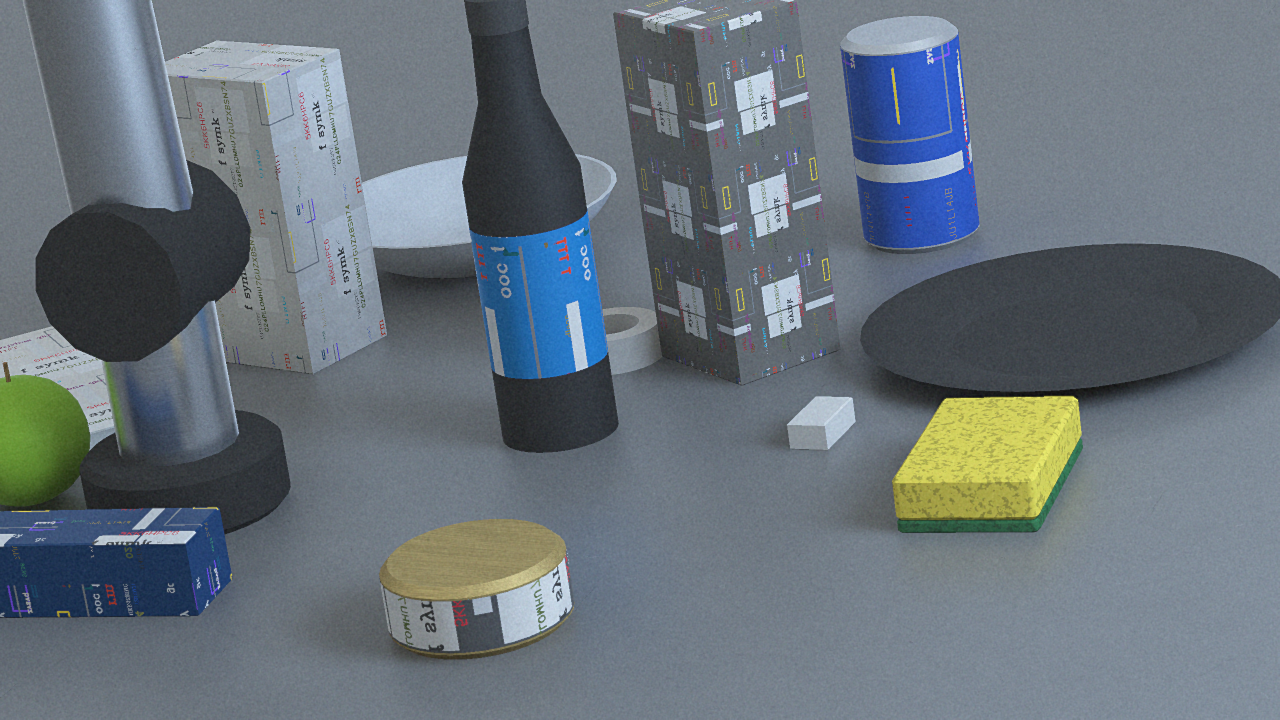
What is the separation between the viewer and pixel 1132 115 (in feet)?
7.624

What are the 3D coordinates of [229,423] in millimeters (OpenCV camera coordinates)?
(-203, 31, 1879)

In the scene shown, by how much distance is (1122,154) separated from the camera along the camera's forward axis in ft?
7.386

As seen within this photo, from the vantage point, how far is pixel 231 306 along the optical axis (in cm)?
209.4

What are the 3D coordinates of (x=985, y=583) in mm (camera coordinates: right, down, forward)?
(153, 99, 1680)

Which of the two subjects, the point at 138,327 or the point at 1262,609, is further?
the point at 138,327

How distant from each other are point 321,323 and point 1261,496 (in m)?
0.578

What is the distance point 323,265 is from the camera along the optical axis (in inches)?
81.51

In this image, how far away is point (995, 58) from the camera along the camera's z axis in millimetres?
2488

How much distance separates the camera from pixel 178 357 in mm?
1849

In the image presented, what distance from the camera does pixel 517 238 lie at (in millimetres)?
1872

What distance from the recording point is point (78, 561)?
1776mm

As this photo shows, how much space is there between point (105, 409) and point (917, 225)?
0.461 m

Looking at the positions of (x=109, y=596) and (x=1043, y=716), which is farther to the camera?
(x=109, y=596)

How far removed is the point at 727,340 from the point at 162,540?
34.6 centimetres

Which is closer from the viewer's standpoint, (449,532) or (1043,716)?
(1043,716)

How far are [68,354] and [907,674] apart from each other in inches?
27.49
